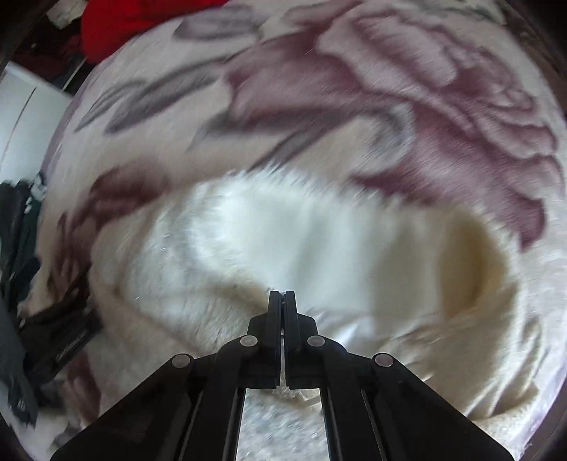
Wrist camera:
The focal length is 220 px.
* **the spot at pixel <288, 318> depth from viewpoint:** 93 millimetres
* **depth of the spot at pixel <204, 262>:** 142 millimetres
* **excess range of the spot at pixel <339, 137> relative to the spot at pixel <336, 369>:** 108 millimetres
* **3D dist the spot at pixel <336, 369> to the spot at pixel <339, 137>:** 173 millimetres
